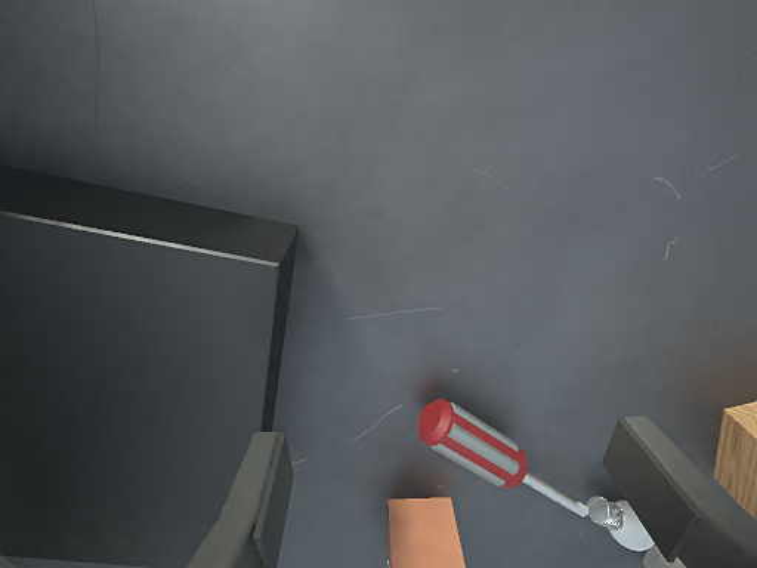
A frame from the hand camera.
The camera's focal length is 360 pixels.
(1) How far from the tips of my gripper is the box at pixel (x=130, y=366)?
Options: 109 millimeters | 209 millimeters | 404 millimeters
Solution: 109 millimeters
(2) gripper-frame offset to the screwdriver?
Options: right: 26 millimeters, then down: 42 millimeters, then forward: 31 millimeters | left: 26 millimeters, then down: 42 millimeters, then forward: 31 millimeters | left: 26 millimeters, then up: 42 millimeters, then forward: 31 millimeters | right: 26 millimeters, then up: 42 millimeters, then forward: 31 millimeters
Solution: right: 26 millimeters, then down: 42 millimeters, then forward: 31 millimeters
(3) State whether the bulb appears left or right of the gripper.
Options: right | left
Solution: right
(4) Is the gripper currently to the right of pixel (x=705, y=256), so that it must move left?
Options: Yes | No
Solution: No
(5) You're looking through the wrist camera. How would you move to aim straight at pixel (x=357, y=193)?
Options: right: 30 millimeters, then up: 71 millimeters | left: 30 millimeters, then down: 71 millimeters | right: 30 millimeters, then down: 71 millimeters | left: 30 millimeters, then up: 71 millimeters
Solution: left: 30 millimeters, then up: 71 millimeters
